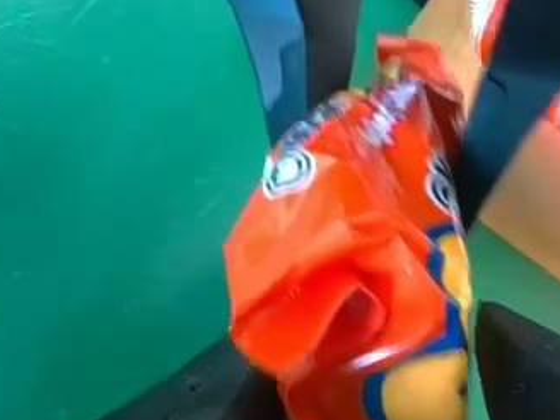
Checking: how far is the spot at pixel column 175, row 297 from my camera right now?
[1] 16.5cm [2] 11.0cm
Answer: 1
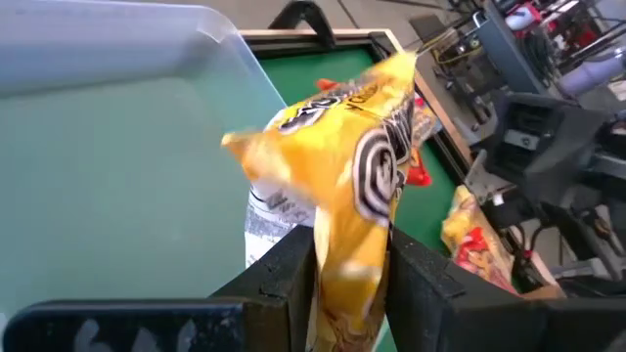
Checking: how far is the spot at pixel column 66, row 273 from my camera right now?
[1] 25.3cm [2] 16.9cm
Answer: 2
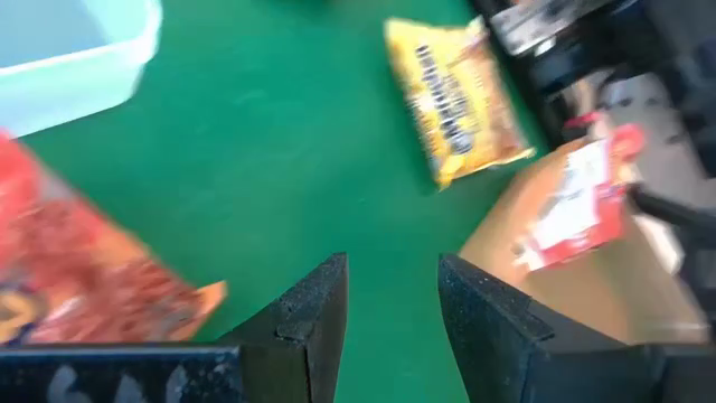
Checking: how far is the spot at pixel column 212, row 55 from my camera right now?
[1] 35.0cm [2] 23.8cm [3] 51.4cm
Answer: 2
